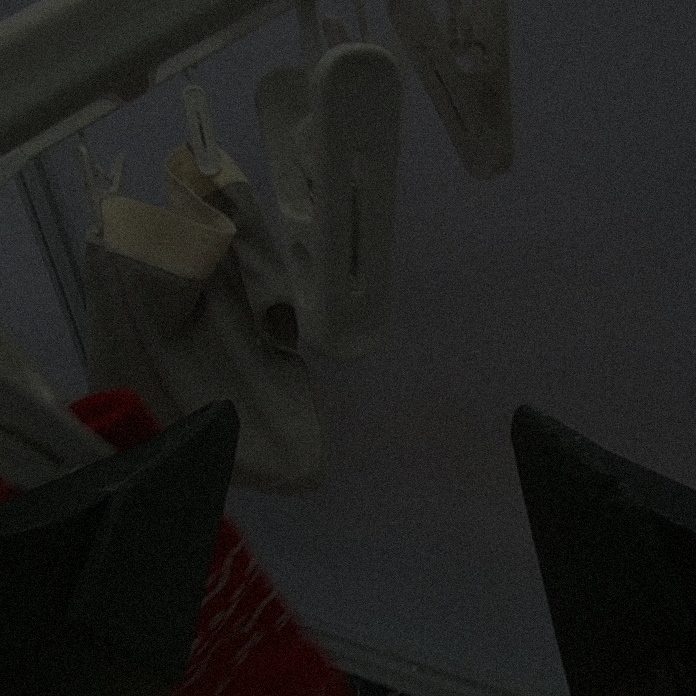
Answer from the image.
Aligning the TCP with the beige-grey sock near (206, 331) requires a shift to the left.
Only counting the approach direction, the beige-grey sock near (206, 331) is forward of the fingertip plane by 6 inches.
